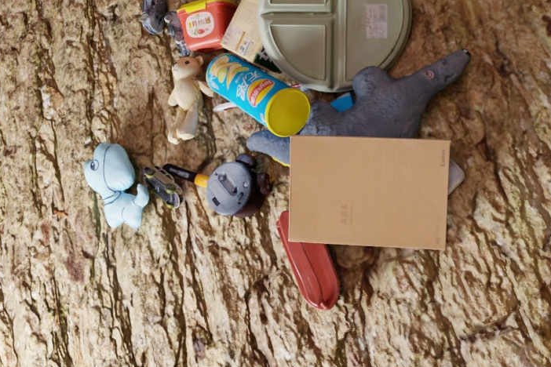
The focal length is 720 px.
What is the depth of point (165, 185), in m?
1.17
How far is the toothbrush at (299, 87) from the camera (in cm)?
115.7
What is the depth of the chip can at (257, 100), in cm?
108.9
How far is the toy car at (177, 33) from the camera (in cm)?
126.4
